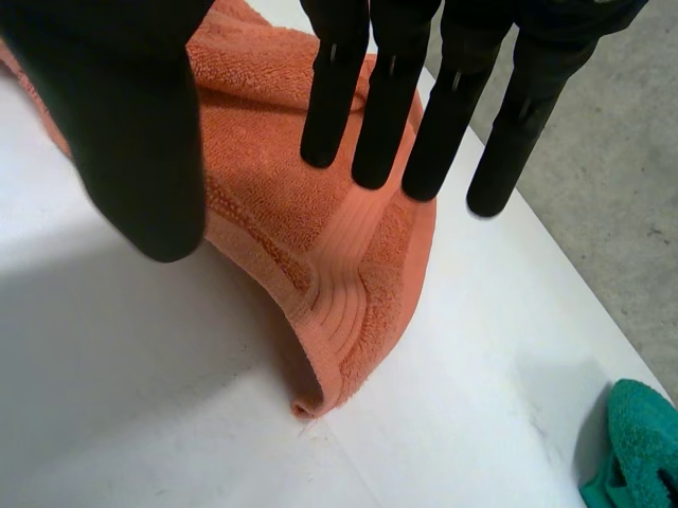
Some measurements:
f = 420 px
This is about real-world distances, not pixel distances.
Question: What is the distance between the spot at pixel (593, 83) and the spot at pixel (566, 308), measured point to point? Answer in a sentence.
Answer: As the crow flies, the spot at pixel (593, 83) to the spot at pixel (566, 308) is 0.302 metres.

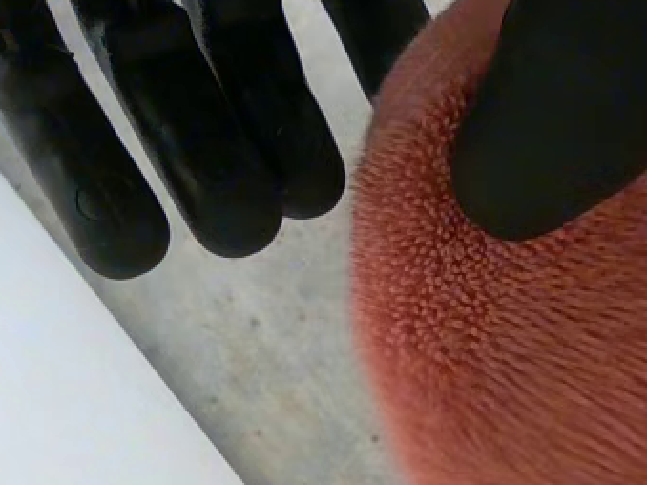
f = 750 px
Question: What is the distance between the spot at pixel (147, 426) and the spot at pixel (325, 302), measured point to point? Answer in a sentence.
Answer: As the crow flies, the spot at pixel (147, 426) to the spot at pixel (325, 302) is 0.177 metres.

